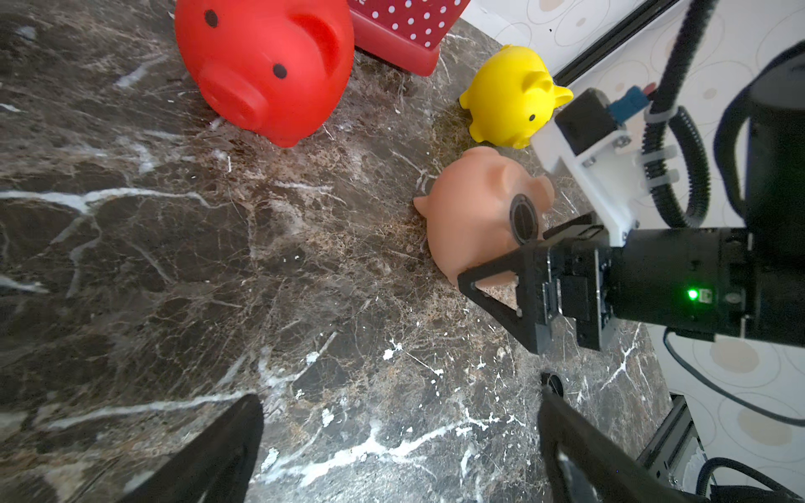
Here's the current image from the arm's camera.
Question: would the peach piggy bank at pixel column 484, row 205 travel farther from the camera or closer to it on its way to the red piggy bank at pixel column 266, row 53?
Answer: closer

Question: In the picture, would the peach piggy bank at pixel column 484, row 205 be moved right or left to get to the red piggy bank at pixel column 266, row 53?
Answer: left

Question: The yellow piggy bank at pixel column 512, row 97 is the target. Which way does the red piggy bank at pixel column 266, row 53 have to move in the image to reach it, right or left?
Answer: right

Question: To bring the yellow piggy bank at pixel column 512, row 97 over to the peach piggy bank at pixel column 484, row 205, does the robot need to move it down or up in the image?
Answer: down

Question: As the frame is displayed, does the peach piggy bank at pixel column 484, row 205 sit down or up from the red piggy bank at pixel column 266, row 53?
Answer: down

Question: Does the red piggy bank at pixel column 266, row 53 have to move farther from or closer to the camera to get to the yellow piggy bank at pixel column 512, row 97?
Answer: farther

